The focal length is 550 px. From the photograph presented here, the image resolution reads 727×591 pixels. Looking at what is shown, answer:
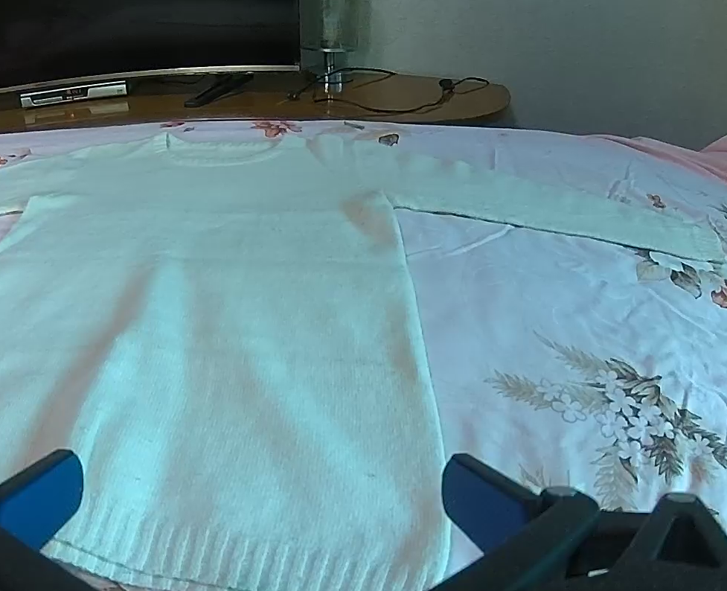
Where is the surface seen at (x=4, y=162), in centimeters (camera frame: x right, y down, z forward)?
(-46.8, -18.8, 61.6)

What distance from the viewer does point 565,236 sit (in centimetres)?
50.2

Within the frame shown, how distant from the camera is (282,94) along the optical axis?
3.765 ft

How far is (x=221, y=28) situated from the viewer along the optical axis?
105.5cm

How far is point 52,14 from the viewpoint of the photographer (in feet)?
3.223

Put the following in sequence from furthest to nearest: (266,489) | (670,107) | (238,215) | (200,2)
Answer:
(670,107), (200,2), (238,215), (266,489)

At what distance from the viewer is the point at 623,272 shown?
17.89 inches

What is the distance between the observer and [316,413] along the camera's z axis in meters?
0.299

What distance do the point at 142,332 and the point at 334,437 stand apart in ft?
0.486

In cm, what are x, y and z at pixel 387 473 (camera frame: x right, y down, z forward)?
(1.3, 8.8, 26.8)

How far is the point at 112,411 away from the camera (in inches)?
11.13

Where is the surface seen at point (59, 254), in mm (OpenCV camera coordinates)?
(-259, -39, 429)

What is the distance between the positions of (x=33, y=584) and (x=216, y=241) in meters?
0.414

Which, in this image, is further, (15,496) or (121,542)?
(121,542)

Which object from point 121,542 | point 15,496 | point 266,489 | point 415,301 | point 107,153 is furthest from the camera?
point 107,153

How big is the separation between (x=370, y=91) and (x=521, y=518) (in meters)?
1.212

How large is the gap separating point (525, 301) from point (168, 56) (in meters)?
1.004

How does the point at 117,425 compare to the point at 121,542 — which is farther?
the point at 117,425

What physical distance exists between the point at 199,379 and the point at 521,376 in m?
0.197

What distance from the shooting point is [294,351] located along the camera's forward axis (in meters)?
0.340

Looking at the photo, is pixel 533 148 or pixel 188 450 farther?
pixel 533 148

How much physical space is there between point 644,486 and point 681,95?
4.919ft

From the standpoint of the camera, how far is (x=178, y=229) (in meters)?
0.468
